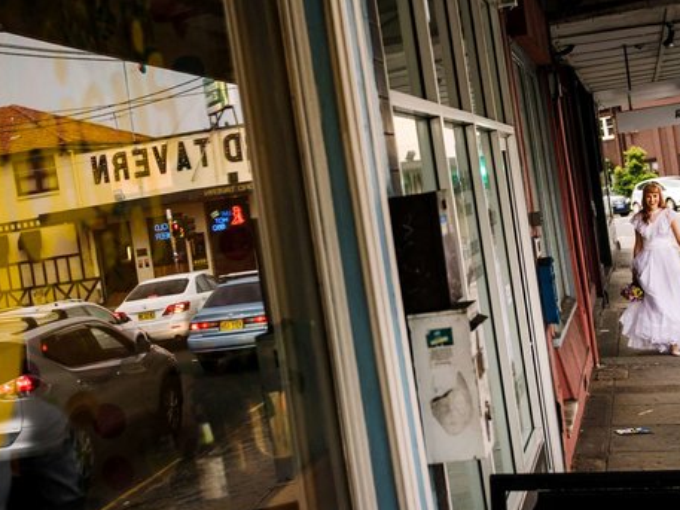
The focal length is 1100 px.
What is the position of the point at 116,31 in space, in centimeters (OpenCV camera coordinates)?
(-71, -71, 351)

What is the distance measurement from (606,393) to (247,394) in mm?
7846

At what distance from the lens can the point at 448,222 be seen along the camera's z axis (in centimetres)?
357

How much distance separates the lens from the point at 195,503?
10.9 feet

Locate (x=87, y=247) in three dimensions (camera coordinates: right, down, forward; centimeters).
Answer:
(-65, -2, 287)

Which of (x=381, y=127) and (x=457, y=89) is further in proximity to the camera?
(x=457, y=89)

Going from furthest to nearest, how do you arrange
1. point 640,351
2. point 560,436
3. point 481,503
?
point 640,351 > point 560,436 > point 481,503

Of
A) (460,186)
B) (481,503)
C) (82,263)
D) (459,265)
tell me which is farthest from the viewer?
(460,186)

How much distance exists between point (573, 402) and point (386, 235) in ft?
20.6

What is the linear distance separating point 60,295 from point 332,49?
1.00 m

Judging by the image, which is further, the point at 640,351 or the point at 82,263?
the point at 640,351

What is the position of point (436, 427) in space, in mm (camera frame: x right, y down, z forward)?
(290, 517, 3302)

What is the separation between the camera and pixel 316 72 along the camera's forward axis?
312cm

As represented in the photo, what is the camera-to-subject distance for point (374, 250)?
121 inches

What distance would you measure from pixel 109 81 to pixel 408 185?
55.0 inches

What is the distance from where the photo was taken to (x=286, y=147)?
10.4 ft

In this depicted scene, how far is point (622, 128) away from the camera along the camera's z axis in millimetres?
17569

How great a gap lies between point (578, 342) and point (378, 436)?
7.84 metres

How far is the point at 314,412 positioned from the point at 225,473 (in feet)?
1.22

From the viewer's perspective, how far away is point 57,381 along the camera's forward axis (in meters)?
3.47

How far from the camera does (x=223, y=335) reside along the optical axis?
316 cm

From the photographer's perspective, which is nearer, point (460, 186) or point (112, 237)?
point (112, 237)

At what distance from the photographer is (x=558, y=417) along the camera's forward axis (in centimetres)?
760
